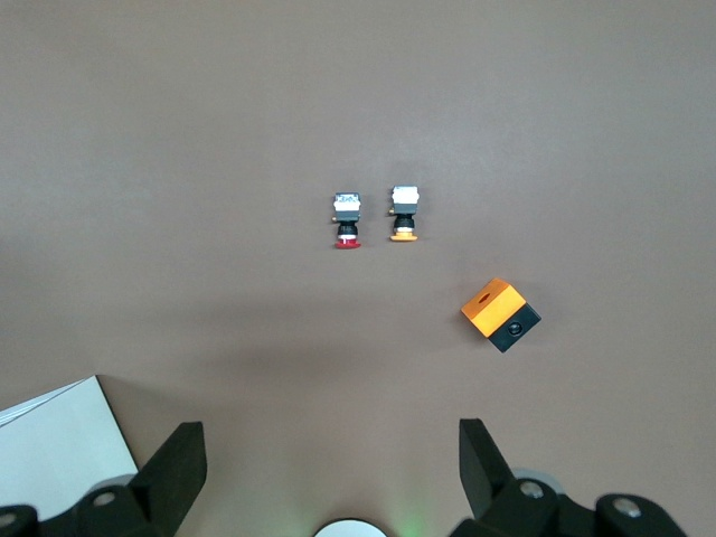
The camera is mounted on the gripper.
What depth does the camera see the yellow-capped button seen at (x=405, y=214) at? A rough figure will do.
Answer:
621 mm.
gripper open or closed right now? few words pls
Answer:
Open, fingers apart
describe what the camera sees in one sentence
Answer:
A plain greyish surface with two small push-button-like parts, one red-tipped and one yellow-tipped, an orange and black block, some white sheet-like material at the lower left, a white rounded object at the bottom edge, and two black gripper fingers.
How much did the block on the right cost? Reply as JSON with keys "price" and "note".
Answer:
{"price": null, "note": "can't tell the price from a photo"}
